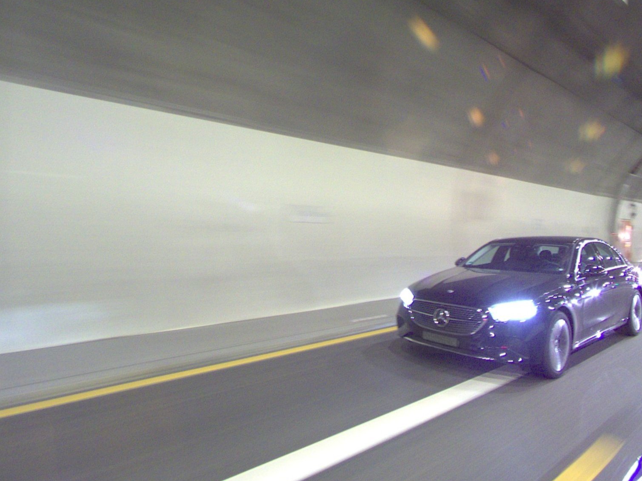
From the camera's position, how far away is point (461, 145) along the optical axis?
10.4 meters

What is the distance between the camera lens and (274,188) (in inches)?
290

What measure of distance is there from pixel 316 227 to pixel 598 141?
12.3 m

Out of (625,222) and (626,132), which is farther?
(625,222)

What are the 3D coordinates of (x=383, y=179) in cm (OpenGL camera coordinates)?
(133, 127, -904)

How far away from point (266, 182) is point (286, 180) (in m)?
0.41

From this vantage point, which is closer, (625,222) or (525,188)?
(525,188)

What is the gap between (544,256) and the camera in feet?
24.0

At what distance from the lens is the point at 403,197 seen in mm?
9593

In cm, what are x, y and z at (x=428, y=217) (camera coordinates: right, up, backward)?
(261, 53, -1018)

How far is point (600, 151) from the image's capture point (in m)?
15.4

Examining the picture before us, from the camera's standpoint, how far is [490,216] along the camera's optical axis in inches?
476

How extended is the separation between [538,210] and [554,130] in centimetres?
272

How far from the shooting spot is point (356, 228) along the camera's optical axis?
8624mm

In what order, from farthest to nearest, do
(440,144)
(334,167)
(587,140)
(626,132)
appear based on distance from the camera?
1. (626,132)
2. (587,140)
3. (440,144)
4. (334,167)

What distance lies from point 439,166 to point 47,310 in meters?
8.31

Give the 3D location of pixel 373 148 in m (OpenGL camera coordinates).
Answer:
(1.08, 1.81, -8.63)

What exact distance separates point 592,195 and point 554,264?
13291mm

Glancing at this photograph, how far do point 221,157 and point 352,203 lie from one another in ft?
9.78

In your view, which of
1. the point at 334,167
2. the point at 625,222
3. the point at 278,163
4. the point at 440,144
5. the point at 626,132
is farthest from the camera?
the point at 625,222

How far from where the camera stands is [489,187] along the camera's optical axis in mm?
11796

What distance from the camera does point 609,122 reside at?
1413cm

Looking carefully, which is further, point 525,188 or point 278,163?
point 525,188
